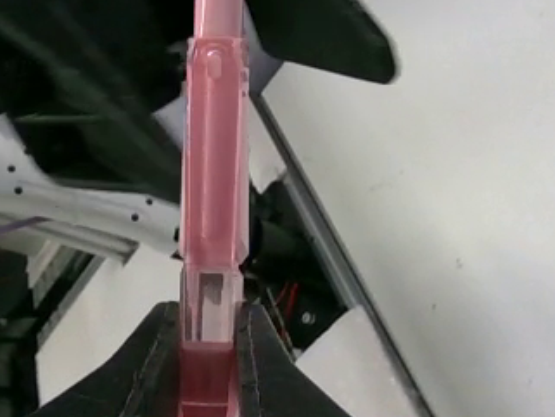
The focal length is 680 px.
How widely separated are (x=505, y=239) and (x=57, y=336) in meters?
0.800

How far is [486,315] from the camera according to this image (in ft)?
1.744

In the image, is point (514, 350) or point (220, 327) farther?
point (514, 350)

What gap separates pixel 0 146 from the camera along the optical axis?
0.553m

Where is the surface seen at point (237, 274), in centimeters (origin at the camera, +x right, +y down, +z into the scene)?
(-0.8, 1.3, 13.7)

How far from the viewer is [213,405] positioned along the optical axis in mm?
134

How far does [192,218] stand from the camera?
0.135m

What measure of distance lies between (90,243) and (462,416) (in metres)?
0.589

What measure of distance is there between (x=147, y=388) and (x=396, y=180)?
57.2 cm

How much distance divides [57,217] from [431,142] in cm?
34.2

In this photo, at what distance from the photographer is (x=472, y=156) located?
59.2cm

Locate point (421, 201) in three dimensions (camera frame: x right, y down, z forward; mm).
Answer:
(128, -6, 620)

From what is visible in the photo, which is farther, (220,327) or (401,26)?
(401,26)

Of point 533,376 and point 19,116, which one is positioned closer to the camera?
point 19,116

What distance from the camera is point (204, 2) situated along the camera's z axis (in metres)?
0.144

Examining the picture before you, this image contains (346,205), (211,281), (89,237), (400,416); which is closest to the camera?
(211,281)

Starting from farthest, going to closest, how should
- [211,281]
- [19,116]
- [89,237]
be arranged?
[89,237]
[19,116]
[211,281]

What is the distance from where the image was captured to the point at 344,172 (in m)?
0.708

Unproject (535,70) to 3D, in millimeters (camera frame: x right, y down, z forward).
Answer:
(211, -113, 572)

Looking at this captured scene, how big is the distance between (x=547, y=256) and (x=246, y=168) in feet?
1.389

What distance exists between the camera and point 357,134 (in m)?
0.712

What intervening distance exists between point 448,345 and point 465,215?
0.109 meters

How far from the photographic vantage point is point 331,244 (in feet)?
2.259
